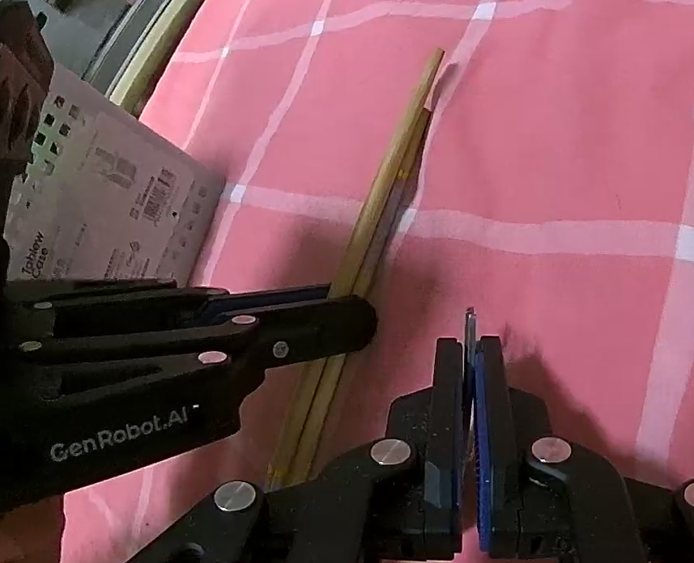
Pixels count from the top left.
Compare the depth of pixel x=320, y=140 and pixel x=403, y=328. Which is farther?
Pixel x=320, y=140.
How far apart are the chopsticks at x=385, y=182 and pixel x=419, y=259 in real space, point to point?
34 millimeters.
Would pixel x=419, y=259 be more than 200 millimeters from the camera in this shot?
No.
Need depth of pixel x=593, y=517 from the camera.
60 millimeters.
